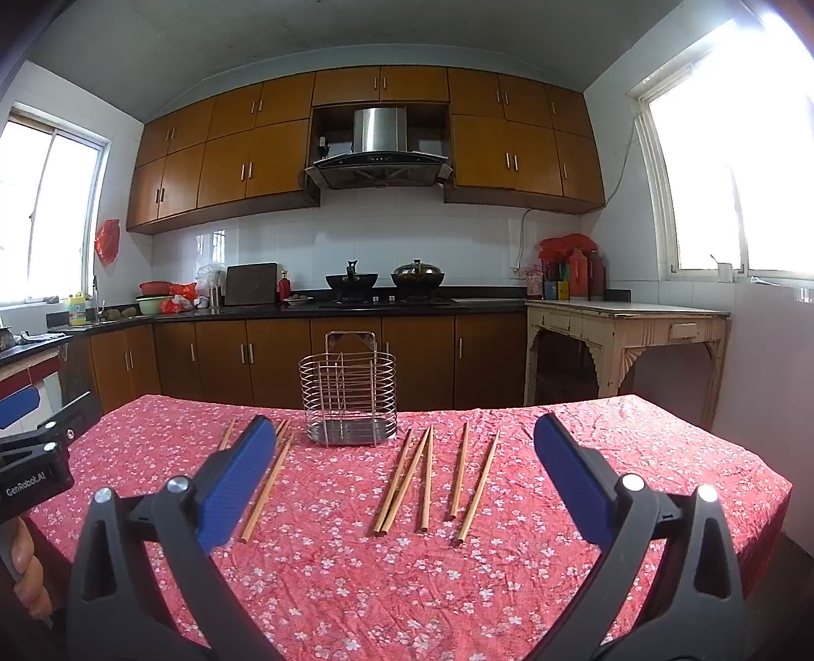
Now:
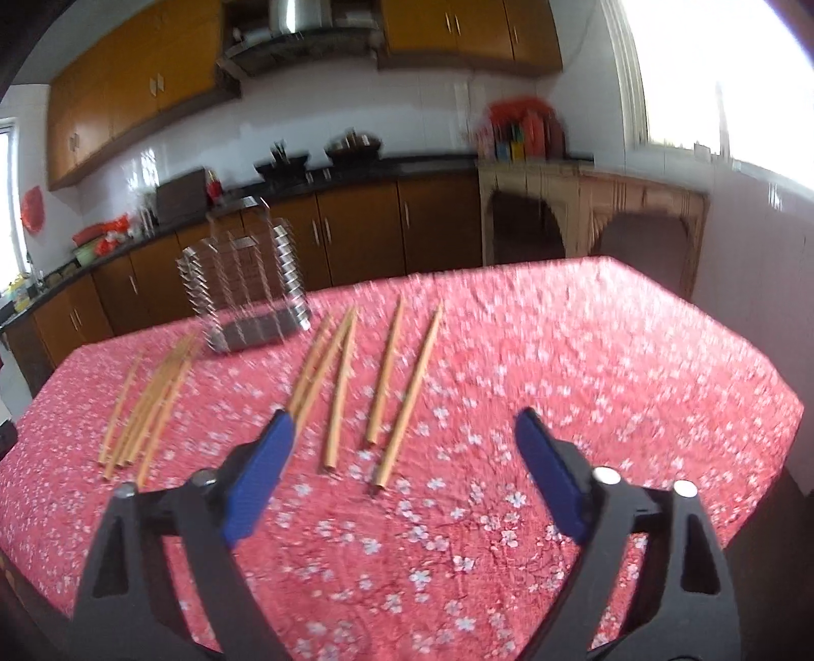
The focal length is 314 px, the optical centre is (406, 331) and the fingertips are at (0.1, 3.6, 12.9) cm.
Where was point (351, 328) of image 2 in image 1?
[430, 443]
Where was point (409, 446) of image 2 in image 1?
[478, 520]
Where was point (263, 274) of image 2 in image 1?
[370, 391]
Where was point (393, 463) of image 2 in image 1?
[467, 529]
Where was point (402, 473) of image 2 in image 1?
[474, 535]
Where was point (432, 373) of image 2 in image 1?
[492, 479]
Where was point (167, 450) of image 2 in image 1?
[278, 505]
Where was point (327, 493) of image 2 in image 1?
[422, 544]
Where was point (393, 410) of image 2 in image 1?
[466, 499]
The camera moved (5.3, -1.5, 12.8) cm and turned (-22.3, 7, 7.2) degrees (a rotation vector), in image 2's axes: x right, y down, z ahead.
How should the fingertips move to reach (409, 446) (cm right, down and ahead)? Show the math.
In image 1: (478, 520)
Lens distortion: too large to triangulate
Depth ≈ 21.9 cm
Right of the camera ≈ 0.2 cm
Down from the camera ≈ 8.4 cm
From the fingertips = (right, down, depth) - fingertips = (0.2, 8.4, 21.9) - (0.1, 3.6, 12.9) = (0.1, 4.8, 9.0) cm
Between the fingers? no
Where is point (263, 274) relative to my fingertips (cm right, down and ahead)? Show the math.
In image 1: (370, 391)
Lens distortion: too large to triangulate
Depth ≈ 31.8 cm
Right of the camera ≈ -15.8 cm
Down from the camera ≈ -6.3 cm
From the fingertips = (right, down, depth) - fingertips = (-15.8, -6.3, 31.8) - (0.1, 3.6, 12.9) = (-15.9, -9.9, 18.9) cm
Between the fingers? no
